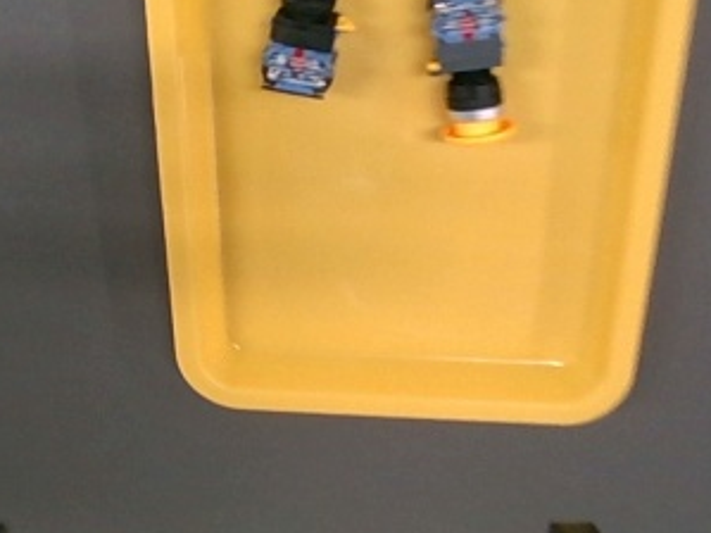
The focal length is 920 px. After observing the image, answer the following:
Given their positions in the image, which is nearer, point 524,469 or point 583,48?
point 583,48

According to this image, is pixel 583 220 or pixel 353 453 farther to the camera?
pixel 353 453

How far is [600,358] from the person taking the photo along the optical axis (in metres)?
0.542

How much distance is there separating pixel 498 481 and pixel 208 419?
194mm

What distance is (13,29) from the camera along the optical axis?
0.493 m

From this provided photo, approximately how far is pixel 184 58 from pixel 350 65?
88 mm

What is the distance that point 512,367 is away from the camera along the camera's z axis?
567mm

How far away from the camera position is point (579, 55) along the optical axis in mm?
481

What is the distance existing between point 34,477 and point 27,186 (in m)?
0.218

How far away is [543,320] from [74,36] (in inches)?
12.35

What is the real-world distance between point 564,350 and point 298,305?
16.3cm

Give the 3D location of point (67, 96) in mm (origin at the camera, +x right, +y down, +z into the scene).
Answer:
(-162, -96, 509)

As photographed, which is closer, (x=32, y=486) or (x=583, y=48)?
(x=583, y=48)

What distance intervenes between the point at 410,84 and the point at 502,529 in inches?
12.33

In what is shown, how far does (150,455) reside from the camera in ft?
2.032

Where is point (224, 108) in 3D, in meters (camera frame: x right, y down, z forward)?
(-0.072, -0.088, 0.504)

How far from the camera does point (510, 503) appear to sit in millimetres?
618

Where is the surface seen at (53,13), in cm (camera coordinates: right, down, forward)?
(-16.4, -13.7, 48.8)

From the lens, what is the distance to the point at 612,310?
52.3 centimetres

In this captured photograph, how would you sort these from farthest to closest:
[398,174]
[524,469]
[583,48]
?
[524,469] > [398,174] > [583,48]

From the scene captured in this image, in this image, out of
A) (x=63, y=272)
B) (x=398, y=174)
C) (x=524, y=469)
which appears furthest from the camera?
(x=524, y=469)

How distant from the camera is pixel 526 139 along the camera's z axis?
50.4cm

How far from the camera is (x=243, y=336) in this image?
0.571m
